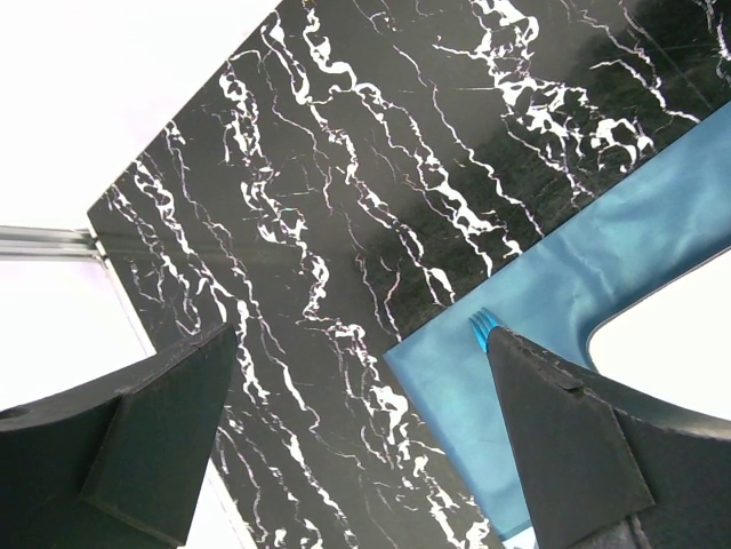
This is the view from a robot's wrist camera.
fingertip distance (the fork near (483, 320)) - 26.7 cm
